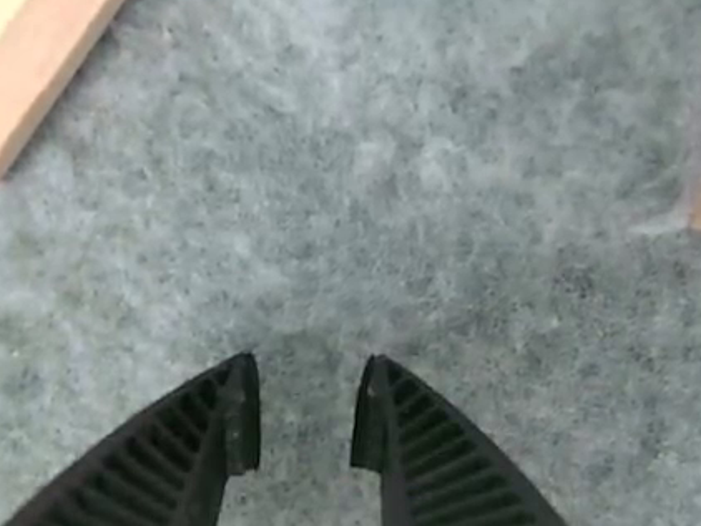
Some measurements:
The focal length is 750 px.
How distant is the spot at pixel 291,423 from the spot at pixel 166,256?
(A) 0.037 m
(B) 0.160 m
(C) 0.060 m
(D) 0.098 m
A
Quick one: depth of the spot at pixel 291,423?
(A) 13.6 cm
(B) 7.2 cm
A
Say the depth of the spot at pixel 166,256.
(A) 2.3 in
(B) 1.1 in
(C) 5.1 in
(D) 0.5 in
C
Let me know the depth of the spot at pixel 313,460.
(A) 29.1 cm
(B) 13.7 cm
B
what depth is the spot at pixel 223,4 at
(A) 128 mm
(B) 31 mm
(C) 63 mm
A
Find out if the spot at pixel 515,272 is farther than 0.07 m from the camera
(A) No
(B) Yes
B
